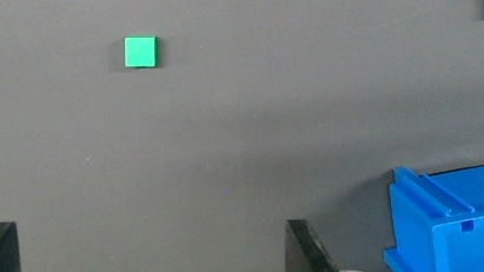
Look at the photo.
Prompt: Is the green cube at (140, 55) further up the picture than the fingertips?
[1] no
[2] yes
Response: [2]

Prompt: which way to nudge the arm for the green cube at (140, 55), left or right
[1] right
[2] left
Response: [2]

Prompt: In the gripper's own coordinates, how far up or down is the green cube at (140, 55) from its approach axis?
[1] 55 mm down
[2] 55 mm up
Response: [2]

